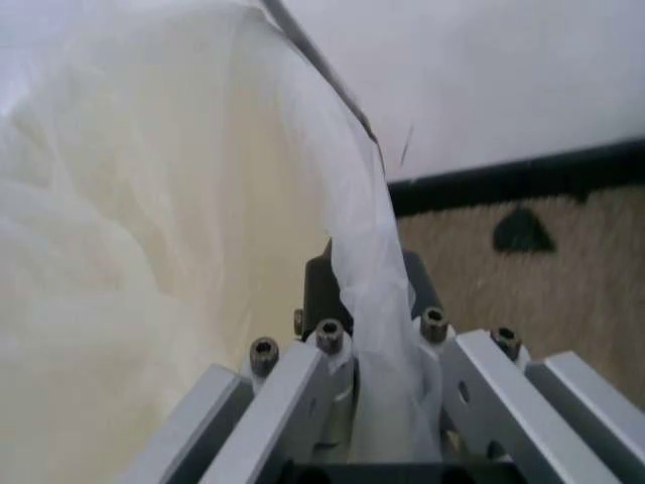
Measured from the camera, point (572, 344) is 13 inches away.
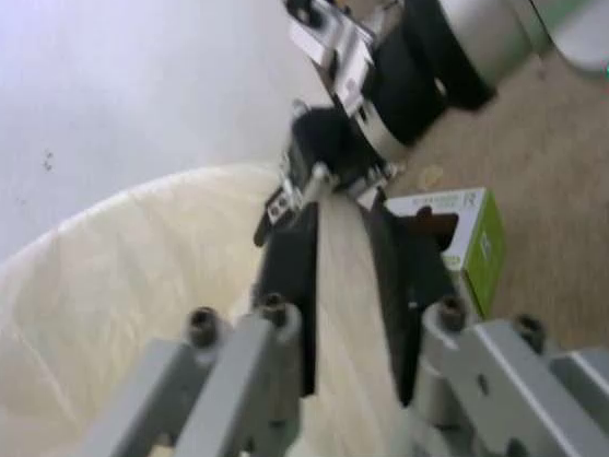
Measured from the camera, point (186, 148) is 20 inches away.
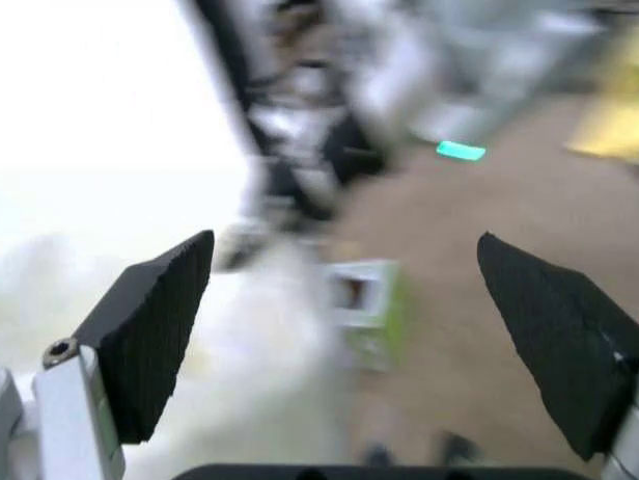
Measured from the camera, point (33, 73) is 18 inches away.
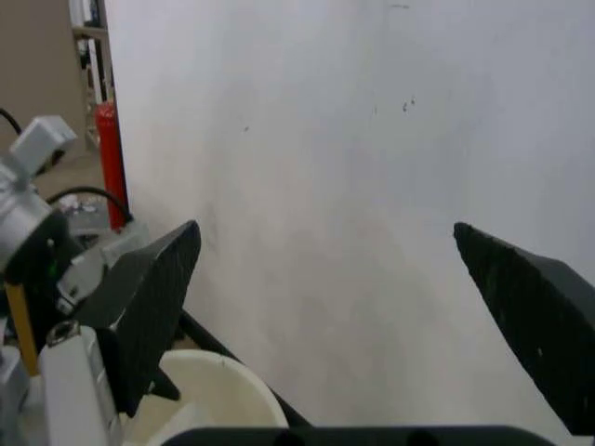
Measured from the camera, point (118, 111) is 34 inches away.
